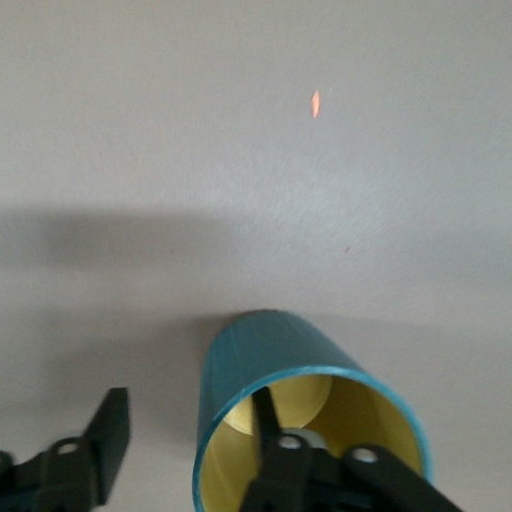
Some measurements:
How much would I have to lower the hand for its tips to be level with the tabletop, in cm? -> The tips are 6 centimetres up.
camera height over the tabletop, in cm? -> It's 22 centimetres up.
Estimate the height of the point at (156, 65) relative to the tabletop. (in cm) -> Its height is 0 centimetres.
